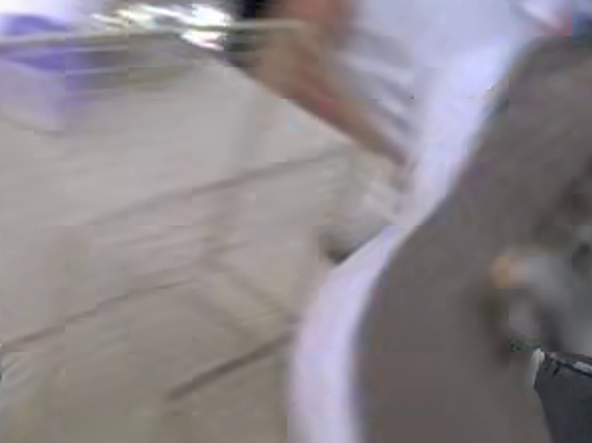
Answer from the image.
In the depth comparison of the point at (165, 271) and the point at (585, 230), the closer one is the point at (585, 230).
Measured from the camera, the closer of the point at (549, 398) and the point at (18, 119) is the point at (549, 398).
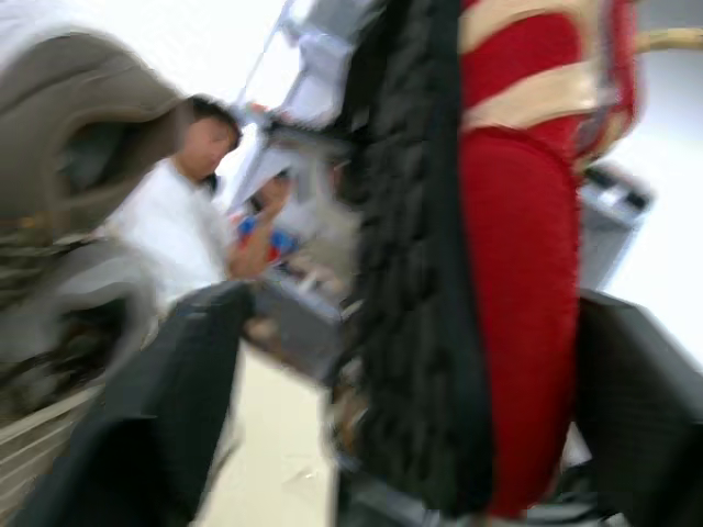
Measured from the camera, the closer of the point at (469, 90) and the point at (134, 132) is the point at (469, 90).
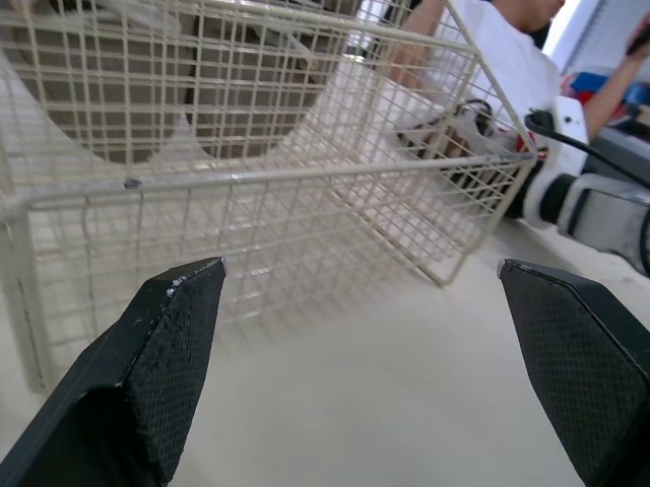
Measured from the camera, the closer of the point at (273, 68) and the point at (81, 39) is the point at (81, 39).
